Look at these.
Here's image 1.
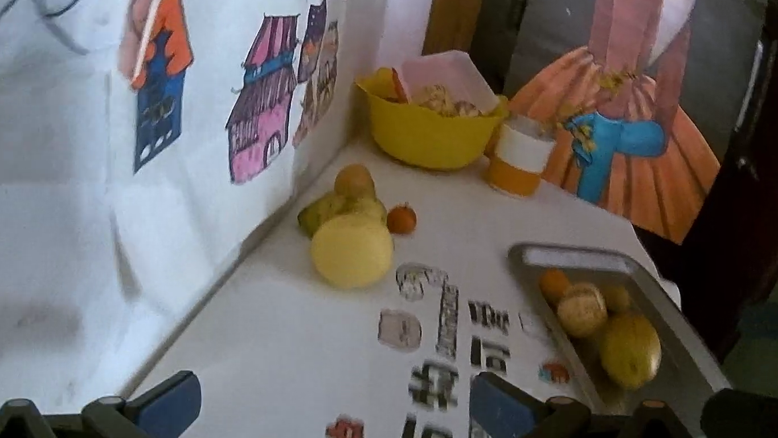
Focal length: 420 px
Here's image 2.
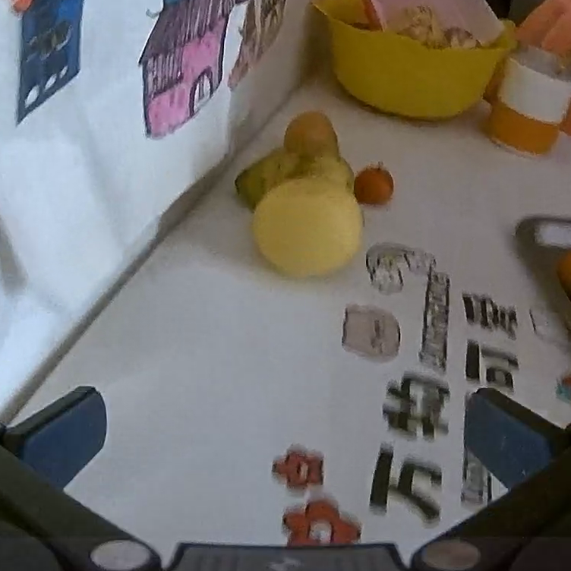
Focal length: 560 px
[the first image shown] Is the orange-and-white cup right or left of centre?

right

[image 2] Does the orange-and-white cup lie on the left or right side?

right

